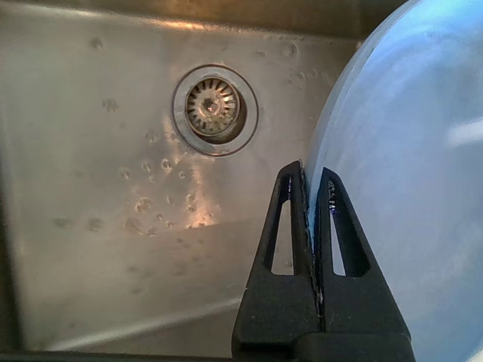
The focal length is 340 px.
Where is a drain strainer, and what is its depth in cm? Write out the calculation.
Location: (215, 103)
Edges: (215, 66), (215, 155)
Size in pixels = 155 − 66 = 89 px
Real size ≈ 12.0 cm
Depth = focal length × real size / size in pixels = 340 × 12.0 / 89 = 45.8 cm
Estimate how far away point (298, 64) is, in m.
0.519
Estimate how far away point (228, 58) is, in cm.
46.3
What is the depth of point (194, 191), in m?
0.450
